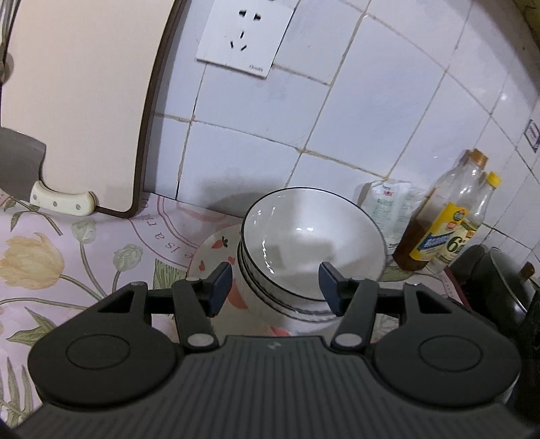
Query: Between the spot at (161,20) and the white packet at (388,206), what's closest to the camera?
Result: The spot at (161,20)
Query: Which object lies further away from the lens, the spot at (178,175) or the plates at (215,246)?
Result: The spot at (178,175)
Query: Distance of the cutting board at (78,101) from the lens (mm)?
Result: 207 mm
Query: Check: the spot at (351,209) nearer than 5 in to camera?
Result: No
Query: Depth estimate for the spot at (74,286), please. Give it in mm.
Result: 192 mm
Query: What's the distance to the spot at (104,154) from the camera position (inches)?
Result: 9.7 in
